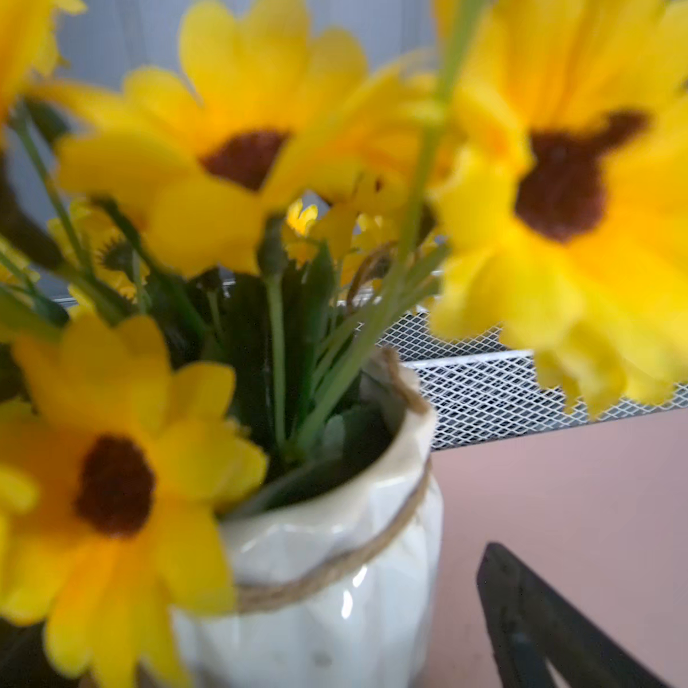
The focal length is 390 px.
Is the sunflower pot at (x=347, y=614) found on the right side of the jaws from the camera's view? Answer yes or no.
Yes
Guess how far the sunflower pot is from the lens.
Approx. 7.3 cm
